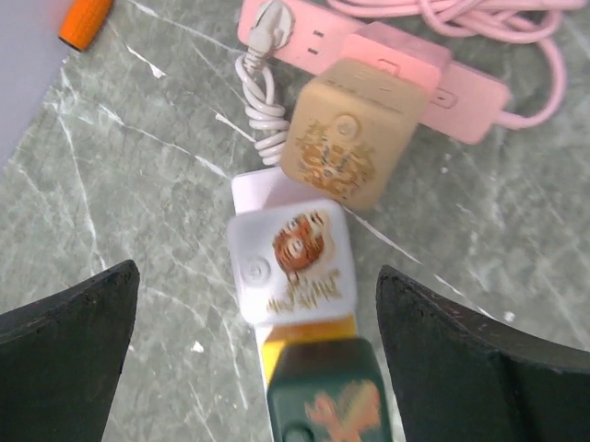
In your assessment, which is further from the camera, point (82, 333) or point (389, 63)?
point (389, 63)

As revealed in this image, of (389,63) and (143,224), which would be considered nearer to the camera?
(389,63)

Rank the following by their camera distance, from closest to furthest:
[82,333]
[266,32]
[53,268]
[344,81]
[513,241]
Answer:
[82,333] → [344,81] → [266,32] → [513,241] → [53,268]

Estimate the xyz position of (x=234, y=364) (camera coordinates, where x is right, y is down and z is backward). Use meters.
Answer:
(-0.054, 0.128, -0.351)

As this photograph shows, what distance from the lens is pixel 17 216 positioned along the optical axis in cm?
38.7

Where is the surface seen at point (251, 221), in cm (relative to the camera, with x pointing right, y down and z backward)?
(-2.1, 0.0, -19.0)

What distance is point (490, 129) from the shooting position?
307mm

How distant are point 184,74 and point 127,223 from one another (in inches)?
5.76

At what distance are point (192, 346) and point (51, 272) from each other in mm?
164

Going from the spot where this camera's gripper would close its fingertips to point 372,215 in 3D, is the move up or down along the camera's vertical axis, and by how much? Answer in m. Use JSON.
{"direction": "up", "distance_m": 0.022}

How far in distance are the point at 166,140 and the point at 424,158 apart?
22.2 centimetres

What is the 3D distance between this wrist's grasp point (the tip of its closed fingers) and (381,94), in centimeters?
11.1

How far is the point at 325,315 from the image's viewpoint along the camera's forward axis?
18.8 cm

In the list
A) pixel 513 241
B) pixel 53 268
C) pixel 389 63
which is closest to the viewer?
pixel 389 63

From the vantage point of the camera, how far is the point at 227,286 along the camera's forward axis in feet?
1.146

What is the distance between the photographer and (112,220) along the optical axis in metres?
0.367

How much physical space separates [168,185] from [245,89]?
11.5cm

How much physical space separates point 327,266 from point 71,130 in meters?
0.316

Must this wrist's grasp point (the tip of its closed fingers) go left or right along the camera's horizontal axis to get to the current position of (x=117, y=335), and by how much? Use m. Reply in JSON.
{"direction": "left", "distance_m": 0.043}

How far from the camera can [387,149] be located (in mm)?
191

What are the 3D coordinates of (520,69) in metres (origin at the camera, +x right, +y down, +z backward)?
(0.166, -0.112, -0.302)

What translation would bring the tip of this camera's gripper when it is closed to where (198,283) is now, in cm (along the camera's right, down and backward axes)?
(-7.3, 3.8, -20.5)

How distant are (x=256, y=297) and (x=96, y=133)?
0.897ft

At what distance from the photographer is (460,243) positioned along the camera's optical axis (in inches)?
12.37

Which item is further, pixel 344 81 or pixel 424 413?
pixel 344 81

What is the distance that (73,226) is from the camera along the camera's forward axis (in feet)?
1.232

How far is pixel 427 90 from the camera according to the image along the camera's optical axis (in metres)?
0.227
